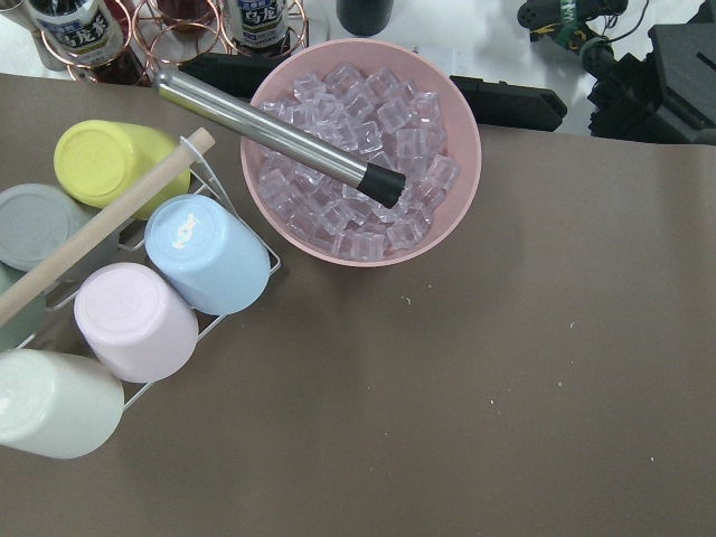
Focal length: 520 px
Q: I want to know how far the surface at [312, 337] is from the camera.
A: ~49.0 centimeters
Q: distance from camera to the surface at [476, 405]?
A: ~49.3 centimeters
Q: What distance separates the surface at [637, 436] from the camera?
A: ~50.2 centimeters
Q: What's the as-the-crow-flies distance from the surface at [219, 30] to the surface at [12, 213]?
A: ~29.7 centimeters
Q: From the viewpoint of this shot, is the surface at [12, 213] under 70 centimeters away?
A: Yes
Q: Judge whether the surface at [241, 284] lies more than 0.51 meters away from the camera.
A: No
